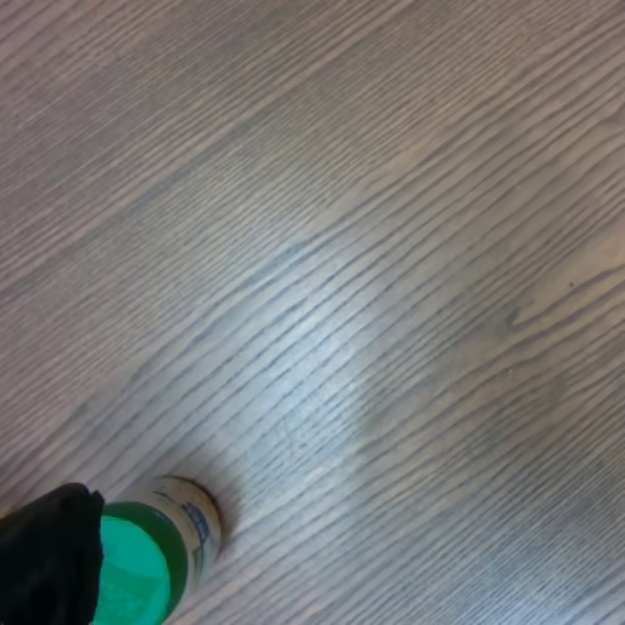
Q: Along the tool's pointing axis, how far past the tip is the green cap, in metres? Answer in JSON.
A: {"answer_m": 0.112}
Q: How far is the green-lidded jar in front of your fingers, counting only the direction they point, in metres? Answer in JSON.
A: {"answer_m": 0.135}
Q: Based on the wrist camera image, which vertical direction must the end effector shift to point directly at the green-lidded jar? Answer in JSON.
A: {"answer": "down"}
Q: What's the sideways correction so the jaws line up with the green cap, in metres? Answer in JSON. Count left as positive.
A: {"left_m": 0.124}
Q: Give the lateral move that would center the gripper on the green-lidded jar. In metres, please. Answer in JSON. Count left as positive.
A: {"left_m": 0.117}
